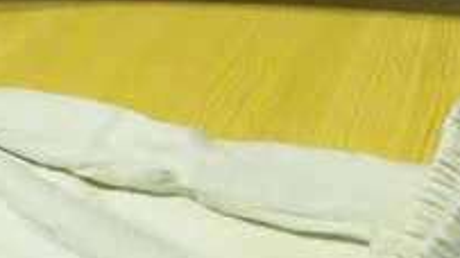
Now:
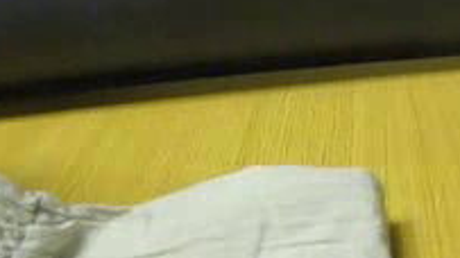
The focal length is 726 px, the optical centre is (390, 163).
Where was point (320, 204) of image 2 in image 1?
out of view
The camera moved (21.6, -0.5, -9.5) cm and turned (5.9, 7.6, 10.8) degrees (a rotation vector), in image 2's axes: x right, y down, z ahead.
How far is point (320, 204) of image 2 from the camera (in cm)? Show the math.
Same point in image 1: out of view, so can't triangulate
Depth ≈ 40.3 cm
